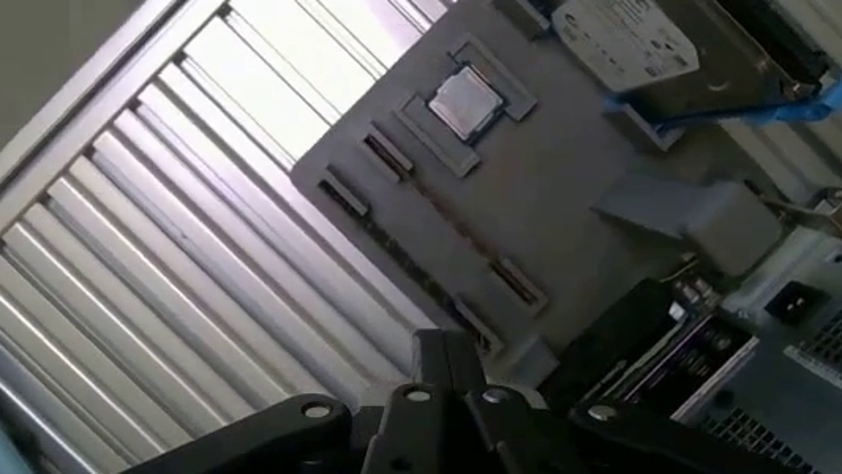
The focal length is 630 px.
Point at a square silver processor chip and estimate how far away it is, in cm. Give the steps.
Location: (466, 103)
Edge pixels: (444, 81), (485, 123)
Span in the image = √((485 - 444)² + (123 - 81)²) = 59 px
Real span ≈ 3.3 cm
Depth = focal length × real span / span in the image = 630 × 3.3 / 59 = 35.2 cm
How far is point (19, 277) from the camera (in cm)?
37.7
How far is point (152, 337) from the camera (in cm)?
38.0
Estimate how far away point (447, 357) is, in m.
0.139
